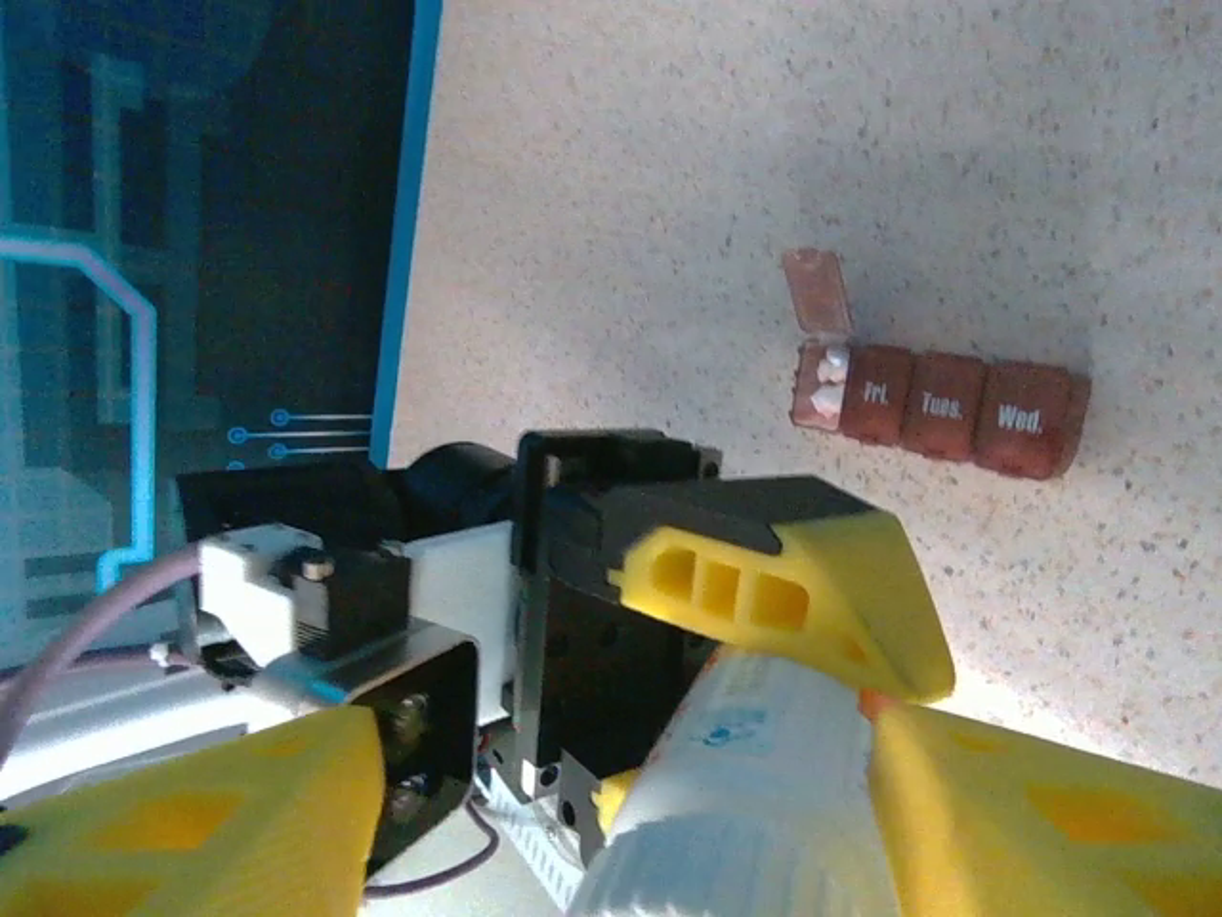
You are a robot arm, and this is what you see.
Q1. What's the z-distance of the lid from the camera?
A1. about 30.6 centimetres

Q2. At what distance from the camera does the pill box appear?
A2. about 27.8 centimetres

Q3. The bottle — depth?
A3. about 10.3 centimetres

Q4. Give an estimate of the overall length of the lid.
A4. about 4.0 centimetres

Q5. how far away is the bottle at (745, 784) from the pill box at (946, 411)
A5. about 21.4 centimetres

